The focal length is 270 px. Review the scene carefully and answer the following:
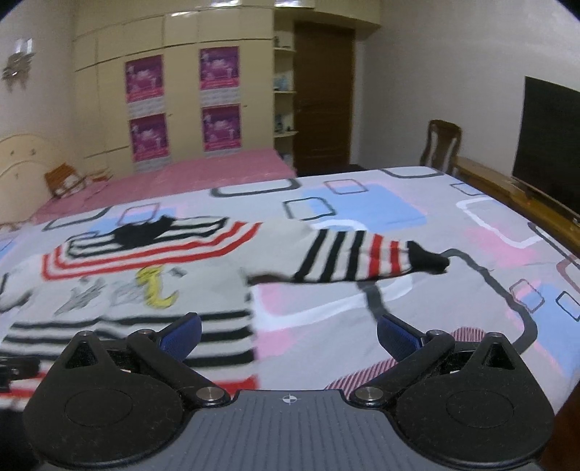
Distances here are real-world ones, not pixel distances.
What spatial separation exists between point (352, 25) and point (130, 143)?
289.8 centimetres

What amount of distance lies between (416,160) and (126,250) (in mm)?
2728

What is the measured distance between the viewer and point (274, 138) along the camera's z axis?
115.17 inches

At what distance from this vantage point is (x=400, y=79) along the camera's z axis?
90.72 inches

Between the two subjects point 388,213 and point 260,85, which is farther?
point 260,85

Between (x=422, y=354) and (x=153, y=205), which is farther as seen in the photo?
(x=153, y=205)

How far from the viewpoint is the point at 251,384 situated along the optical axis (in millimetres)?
235

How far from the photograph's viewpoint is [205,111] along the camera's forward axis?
2.313 meters

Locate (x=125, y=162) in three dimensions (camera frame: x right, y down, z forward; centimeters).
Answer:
(-169.2, -90.1, 227.0)

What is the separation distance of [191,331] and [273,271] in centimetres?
28.8

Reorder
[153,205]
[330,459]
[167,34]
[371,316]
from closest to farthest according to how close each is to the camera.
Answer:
[330,459] → [371,316] → [153,205] → [167,34]

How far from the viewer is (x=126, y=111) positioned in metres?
2.022

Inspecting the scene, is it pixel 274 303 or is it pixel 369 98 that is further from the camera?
pixel 369 98

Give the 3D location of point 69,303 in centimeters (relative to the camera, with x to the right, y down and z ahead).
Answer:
(-35.4, 8.4, 31.6)

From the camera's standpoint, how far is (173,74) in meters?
1.999

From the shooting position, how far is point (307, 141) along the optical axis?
324.3 centimetres

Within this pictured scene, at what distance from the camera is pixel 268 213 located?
57.6cm

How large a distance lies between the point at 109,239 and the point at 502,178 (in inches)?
84.20

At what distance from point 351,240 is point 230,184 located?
45.39 inches

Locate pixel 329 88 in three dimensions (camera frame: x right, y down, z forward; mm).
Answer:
(480, -2037, 2946)

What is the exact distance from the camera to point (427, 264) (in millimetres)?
391

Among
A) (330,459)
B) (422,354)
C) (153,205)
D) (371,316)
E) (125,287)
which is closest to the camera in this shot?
(330,459)

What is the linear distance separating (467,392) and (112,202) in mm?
1899
